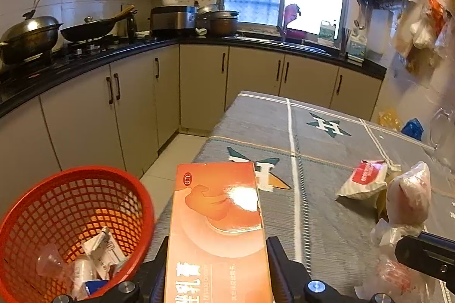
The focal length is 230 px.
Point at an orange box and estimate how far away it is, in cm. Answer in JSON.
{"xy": [220, 256], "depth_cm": 9.8}
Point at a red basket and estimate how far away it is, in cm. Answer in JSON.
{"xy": [72, 237], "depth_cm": 29.2}
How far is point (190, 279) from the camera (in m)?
0.089
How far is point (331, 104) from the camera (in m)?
1.380
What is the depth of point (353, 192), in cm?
25.3
